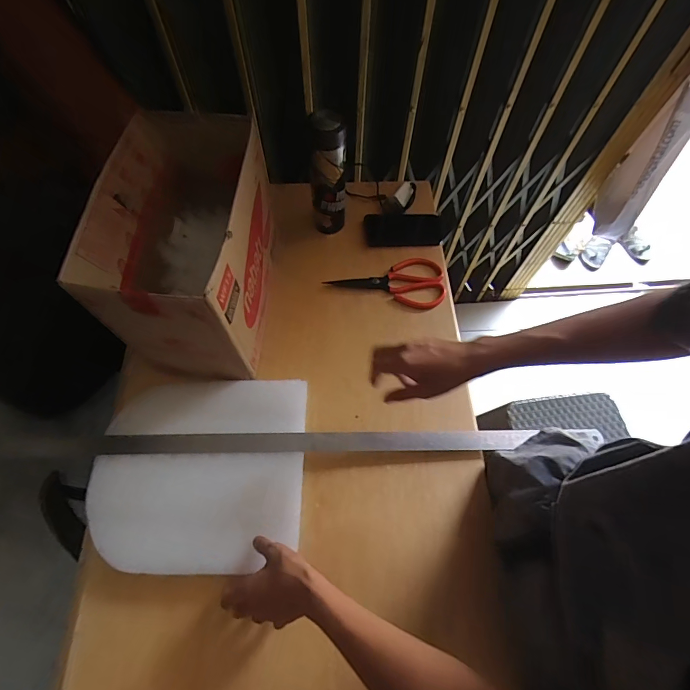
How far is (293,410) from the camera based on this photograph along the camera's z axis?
60.0 centimetres

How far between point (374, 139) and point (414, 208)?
0.776ft

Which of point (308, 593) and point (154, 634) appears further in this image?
point (154, 634)

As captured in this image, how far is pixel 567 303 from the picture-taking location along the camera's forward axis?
65.56 inches

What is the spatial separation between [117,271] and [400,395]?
39.0 cm

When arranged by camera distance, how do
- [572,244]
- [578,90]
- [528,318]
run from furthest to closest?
[572,244], [528,318], [578,90]

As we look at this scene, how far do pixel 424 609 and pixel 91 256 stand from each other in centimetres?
60.4

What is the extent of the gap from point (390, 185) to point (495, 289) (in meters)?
0.918

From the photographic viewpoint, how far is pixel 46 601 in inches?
31.17

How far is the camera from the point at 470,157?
3.358 feet

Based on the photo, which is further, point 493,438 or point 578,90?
point 578,90

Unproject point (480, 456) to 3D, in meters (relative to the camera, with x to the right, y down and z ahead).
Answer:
(0.211, 0.173, 0.598)

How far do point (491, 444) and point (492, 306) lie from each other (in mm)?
1147

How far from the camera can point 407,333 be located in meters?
0.723

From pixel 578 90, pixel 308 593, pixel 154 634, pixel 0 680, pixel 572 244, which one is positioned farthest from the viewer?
pixel 572 244

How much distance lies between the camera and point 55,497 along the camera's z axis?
765 millimetres

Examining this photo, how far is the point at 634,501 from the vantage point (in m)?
0.267

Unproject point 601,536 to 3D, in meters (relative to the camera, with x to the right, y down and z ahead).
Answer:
(0.195, 0.146, 0.292)

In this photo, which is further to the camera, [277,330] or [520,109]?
[520,109]

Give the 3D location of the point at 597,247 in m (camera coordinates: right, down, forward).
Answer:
(1.132, -0.436, 1.724)

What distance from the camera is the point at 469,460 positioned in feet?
1.959

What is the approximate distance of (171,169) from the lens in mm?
601

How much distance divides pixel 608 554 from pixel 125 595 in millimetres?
559
